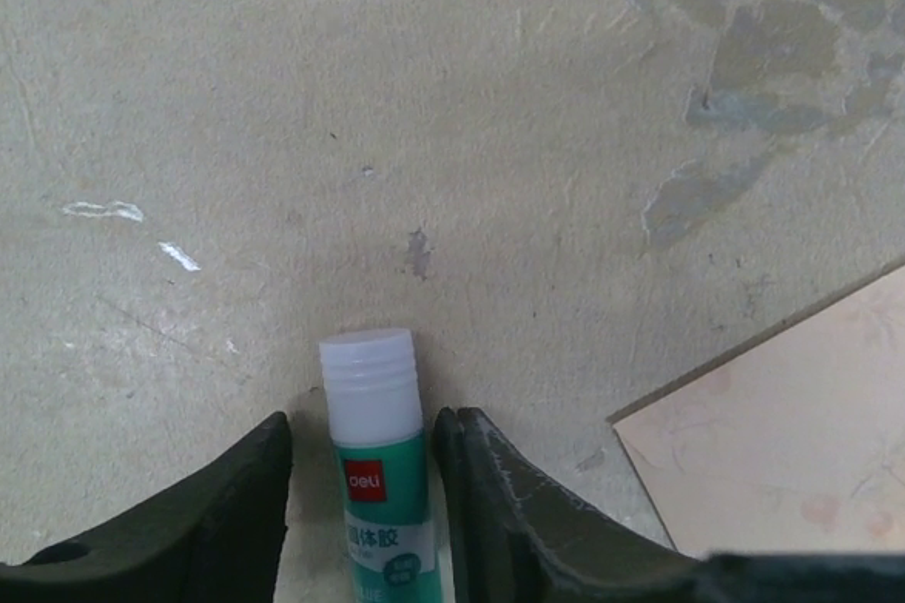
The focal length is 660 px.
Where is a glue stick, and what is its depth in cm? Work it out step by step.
Location: (369, 369)
Edge pixels: (345, 510), (428, 499)
Size in the image = √((428 − 345)² + (510 − 499)²) = 84 px
Actual size ≈ 1.7 cm
Depth = focal length × actual size ÷ size in the image = 660 × 1.7 ÷ 84 = 13.4 cm
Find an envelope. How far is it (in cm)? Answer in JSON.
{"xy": [859, 441], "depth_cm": 15.8}
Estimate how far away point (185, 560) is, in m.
0.07
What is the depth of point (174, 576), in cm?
7.0
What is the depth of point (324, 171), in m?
0.15
